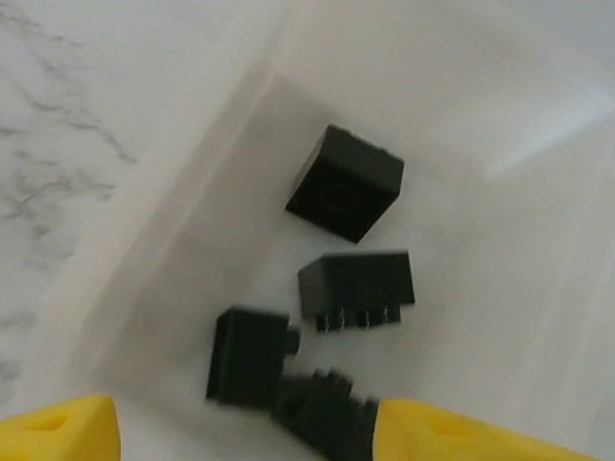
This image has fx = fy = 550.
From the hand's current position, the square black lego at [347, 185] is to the right.
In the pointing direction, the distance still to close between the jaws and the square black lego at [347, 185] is 113 millimeters.
